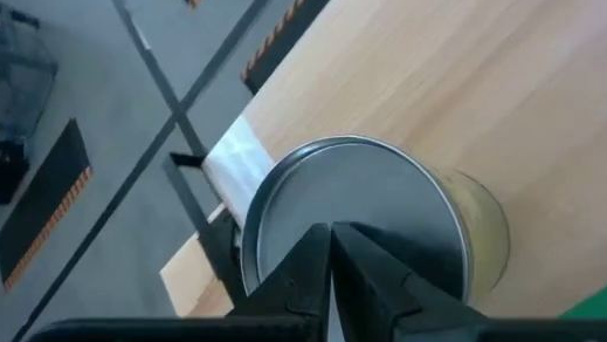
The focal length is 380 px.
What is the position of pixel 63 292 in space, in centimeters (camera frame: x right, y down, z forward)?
(-149.4, 75.4, 231.2)

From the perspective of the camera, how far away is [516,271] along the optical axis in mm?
158

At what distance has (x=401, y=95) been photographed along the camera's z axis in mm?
192

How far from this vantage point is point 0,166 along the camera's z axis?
8.510 ft

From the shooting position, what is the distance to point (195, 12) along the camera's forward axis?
1.773 meters

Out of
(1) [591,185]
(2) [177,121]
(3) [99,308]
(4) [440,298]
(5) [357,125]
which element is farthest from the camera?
(3) [99,308]

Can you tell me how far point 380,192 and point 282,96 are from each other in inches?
5.40

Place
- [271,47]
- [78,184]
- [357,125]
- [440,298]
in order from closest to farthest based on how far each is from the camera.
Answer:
[440,298]
[357,125]
[271,47]
[78,184]

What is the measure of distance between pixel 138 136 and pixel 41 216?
1183 mm

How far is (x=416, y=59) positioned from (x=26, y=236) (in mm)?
3223

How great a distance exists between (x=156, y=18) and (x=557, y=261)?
2160 mm

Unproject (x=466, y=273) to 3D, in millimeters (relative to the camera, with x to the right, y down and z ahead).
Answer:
(42, 26, 98)

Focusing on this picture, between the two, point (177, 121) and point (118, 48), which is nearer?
point (177, 121)

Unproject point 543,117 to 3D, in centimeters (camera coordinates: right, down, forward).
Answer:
(9.9, -2.2, 15.8)

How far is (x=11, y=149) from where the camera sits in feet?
8.818

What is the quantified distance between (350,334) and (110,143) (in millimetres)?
2326

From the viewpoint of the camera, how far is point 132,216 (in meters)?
1.965

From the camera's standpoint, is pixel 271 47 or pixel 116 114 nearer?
pixel 271 47

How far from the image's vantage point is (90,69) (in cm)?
228.9

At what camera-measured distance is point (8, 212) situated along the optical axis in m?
2.842

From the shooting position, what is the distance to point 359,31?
208 millimetres

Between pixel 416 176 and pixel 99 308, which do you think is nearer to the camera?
pixel 416 176

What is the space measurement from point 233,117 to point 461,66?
1471mm
